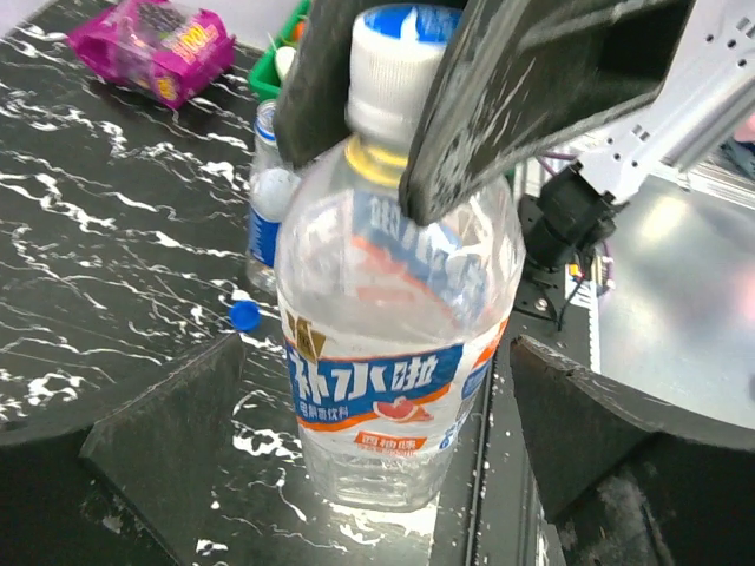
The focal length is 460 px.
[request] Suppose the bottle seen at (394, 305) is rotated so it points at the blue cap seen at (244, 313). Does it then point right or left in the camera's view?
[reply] left
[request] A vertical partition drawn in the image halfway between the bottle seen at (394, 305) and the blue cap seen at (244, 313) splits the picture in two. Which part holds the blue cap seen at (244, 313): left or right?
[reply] left
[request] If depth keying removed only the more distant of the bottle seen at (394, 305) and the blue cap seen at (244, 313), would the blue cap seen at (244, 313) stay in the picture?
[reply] no
